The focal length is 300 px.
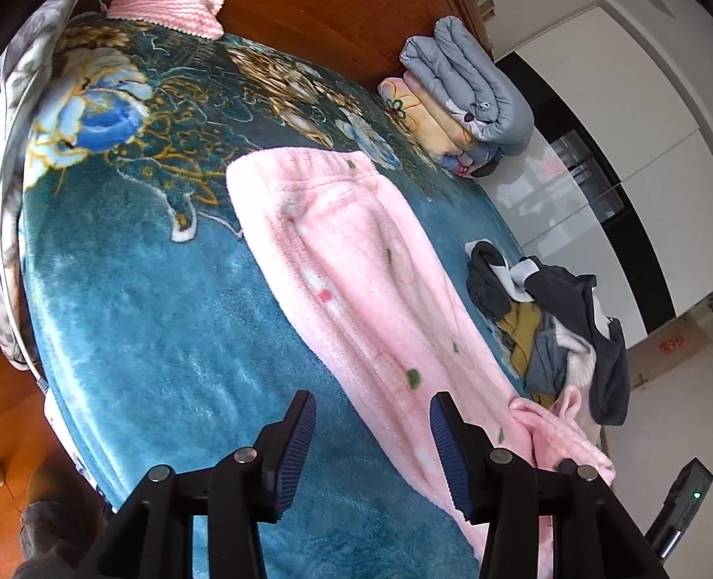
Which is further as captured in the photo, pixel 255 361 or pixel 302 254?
pixel 302 254

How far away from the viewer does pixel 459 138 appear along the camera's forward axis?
34.14 inches

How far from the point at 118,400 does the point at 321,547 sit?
12.3 cm

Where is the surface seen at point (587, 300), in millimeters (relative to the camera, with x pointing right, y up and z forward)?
(420, -10, 435)

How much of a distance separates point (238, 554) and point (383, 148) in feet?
2.246

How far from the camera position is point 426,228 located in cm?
49.7

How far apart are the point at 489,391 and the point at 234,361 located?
0.253 metres

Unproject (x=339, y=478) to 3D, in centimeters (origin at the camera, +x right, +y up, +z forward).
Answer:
(-1.1, -10.5, 14.6)

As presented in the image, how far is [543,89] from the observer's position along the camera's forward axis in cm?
134.1

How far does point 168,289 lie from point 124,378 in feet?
0.173

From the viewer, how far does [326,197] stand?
206mm

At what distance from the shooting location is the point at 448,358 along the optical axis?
24.5 cm

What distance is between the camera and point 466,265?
0.552m

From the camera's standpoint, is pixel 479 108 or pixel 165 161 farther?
pixel 479 108

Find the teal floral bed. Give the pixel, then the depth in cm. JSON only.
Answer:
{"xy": [143, 325], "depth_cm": 11.9}

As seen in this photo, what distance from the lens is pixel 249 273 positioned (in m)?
0.180

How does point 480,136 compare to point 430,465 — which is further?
point 480,136

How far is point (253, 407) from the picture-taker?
0.138 metres
